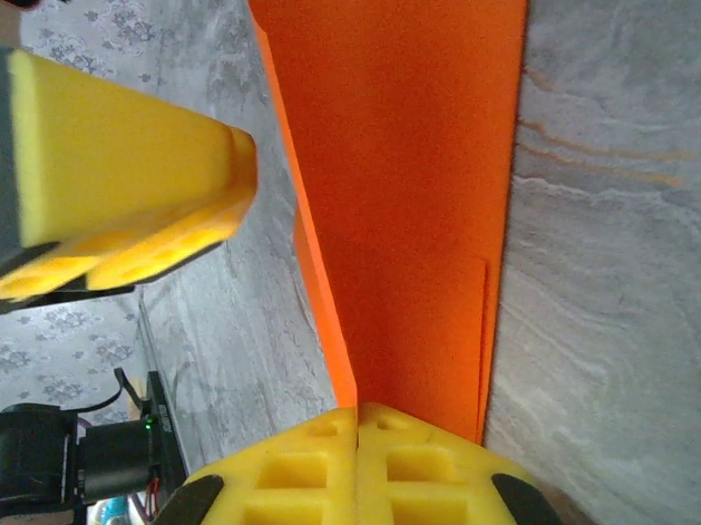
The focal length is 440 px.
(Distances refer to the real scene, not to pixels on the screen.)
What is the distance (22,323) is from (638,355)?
0.71 meters

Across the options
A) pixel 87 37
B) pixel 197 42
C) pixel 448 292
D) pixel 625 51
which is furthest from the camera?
pixel 87 37

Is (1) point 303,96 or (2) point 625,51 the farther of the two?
(1) point 303,96

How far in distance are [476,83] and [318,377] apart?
104 millimetres

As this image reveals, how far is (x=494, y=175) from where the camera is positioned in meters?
0.08

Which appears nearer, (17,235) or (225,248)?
(17,235)

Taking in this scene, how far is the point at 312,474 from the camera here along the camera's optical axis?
73 mm

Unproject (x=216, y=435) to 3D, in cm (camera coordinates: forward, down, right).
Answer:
(25.9, 10.3, -8.0)

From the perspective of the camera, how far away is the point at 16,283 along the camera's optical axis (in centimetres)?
9.4

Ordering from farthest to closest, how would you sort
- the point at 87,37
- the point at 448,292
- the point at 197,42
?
the point at 87,37, the point at 197,42, the point at 448,292

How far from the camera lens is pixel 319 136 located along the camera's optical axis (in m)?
0.09

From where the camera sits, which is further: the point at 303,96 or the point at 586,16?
the point at 303,96

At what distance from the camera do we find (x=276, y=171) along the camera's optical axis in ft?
0.61

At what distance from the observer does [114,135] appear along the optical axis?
8.2 cm

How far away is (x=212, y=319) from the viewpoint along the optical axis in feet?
0.90

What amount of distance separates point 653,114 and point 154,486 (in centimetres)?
44.9

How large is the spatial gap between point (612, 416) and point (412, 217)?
0.05 m

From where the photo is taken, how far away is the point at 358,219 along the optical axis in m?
0.09

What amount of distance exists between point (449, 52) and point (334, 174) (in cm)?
3.4

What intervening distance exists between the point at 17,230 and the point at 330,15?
74 millimetres

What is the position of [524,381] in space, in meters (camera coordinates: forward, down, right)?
(0.079, 0.022, 0.032)

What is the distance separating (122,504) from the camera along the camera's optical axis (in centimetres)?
54.7

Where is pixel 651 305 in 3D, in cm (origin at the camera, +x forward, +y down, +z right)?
(6.1, 0.6, 4.3)
